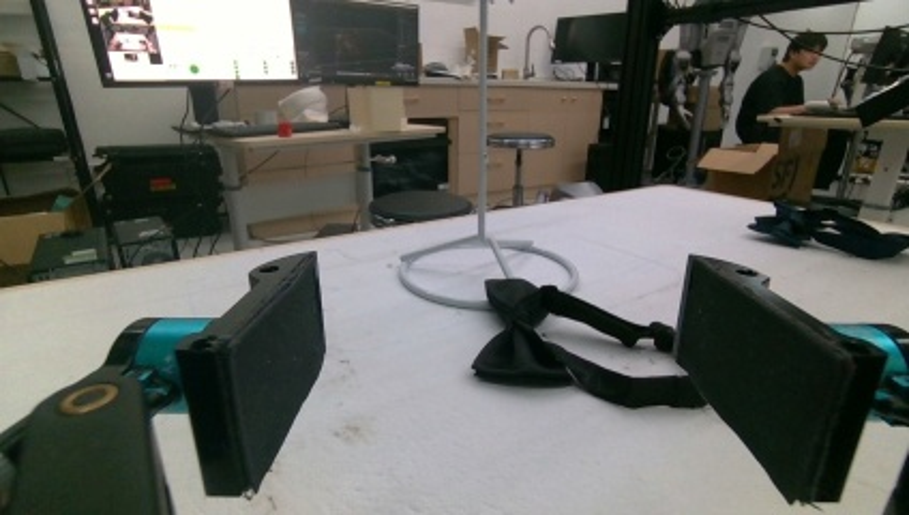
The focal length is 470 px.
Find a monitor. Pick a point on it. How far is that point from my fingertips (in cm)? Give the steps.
Where the fingertips would meet: pixel (494, 288), depth ≈ 11.4 cm
Monitor: pixel (354, 37), depth ≈ 183.4 cm
Forward = object depth - fingertip depth = 183.4 - 11.4 = 172.0 cm
Right of the fingertips ≈ -40.6 cm
Down from the fingertips ≈ -87.6 cm
Distance = sqrt(forward^2 + right^2 + down^2) = sqrt(172.0^2 + (-40.6)^2 + (-87.6)^2) = 197.2 cm
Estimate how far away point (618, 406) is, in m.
0.213
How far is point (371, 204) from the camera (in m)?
1.390
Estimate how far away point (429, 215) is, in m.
1.273
